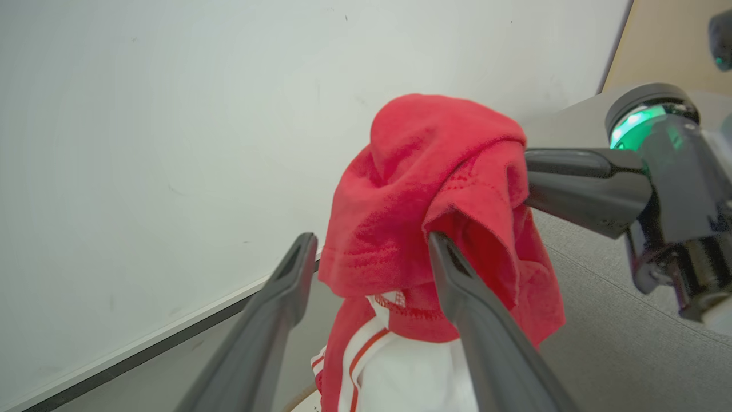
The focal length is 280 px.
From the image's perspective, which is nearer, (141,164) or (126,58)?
(126,58)

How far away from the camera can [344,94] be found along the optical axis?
61.4 centimetres

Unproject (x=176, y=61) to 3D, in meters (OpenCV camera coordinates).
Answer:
(-0.305, -0.250, 0.434)

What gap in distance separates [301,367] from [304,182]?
0.416 meters

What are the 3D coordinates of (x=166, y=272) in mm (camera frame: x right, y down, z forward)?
(-427, 117, 582)

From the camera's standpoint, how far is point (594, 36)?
103.6 centimetres

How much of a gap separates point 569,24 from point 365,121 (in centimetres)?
84.6

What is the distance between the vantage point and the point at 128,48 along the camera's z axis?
1.295 feet

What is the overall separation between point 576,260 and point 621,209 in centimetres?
33.6

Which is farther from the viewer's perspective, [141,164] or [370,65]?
[370,65]

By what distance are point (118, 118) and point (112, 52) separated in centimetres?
9.4

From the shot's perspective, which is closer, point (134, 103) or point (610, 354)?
point (610, 354)

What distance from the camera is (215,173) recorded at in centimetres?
54.6

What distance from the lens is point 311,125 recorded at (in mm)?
607

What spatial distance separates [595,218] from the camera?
0.428 ft

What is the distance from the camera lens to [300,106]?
0.576 m

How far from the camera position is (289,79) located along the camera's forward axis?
53.9 cm

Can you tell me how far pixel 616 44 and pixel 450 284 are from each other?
1.715m

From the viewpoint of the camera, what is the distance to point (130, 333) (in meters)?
0.597

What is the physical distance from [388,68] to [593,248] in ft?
1.767

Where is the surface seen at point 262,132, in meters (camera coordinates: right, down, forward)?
(-0.211, -0.172, 0.558)

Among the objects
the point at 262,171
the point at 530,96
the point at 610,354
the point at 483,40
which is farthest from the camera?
the point at 530,96

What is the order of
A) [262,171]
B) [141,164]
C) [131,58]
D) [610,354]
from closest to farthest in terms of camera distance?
[610,354] → [131,58] → [141,164] → [262,171]
